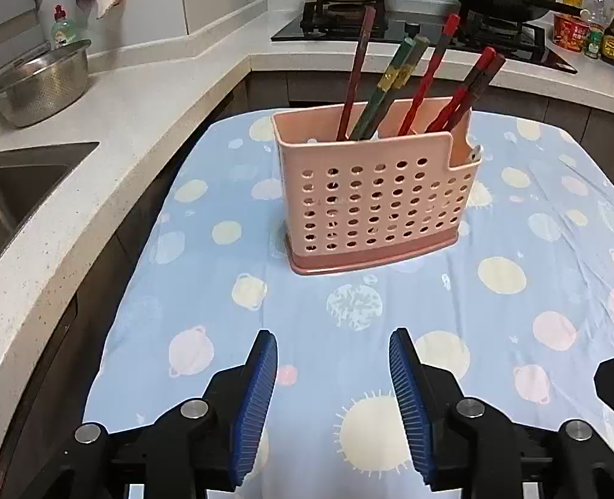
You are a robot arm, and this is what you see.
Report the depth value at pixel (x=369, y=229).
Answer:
About 331 mm
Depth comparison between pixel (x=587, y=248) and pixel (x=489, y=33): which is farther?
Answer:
Pixel (x=489, y=33)
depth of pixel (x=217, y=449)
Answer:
About 70 mm
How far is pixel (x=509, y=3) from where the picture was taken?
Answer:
About 662 mm
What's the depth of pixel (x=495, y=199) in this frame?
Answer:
About 425 mm
